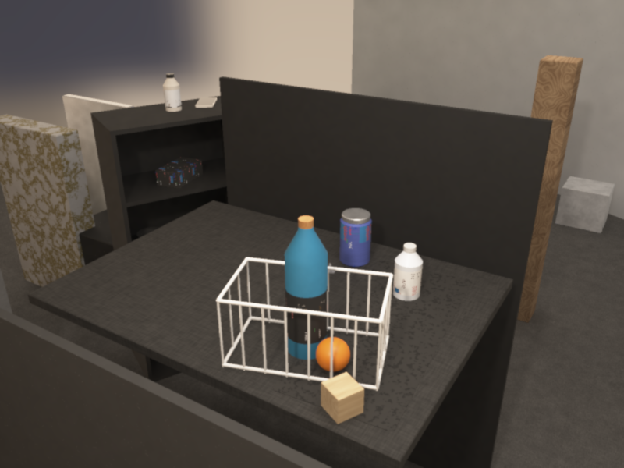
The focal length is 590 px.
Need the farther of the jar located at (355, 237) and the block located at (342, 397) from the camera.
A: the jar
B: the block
A: the jar
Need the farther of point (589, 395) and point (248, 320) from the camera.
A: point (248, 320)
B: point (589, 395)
B: point (589, 395)
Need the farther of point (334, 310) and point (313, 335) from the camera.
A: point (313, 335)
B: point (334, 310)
B: point (334, 310)
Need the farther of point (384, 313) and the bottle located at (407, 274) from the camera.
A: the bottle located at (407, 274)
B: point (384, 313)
A: the bottle located at (407, 274)
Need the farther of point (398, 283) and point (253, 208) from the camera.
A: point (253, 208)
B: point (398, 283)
A: point (253, 208)
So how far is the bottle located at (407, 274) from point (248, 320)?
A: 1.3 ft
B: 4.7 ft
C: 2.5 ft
A: 1.3 ft
